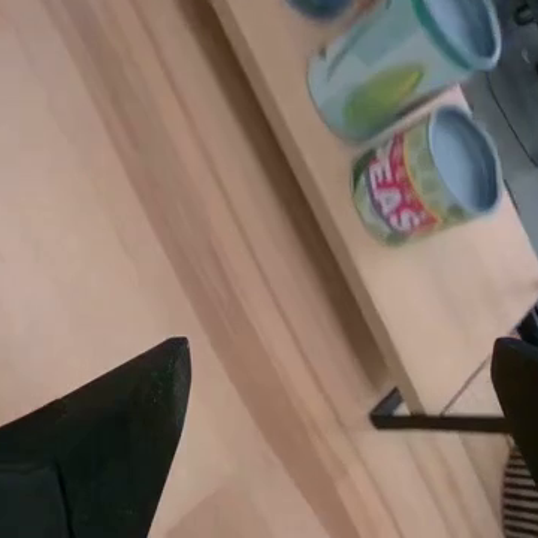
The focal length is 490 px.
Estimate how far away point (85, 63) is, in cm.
24.9
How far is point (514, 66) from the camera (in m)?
2.589
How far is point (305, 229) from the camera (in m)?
0.311
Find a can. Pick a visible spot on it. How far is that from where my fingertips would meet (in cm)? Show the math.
Where the fingertips would meet: pixel (349, 354), depth ~ 10.9 cm
Can: pixel (428, 178), depth ~ 24.2 cm
Ahead = object depth - fingertip depth = 24.2 - 10.9 = 13.3 cm
Right of the fingertips ~ 5.2 cm
Down from the fingertips ~ -6.5 cm
Distance = sqrt(ahead**2 + right**2 + down**2) = sqrt(13.3**2 + 5.2**2 + (-6.5)**2) = 15.7 cm
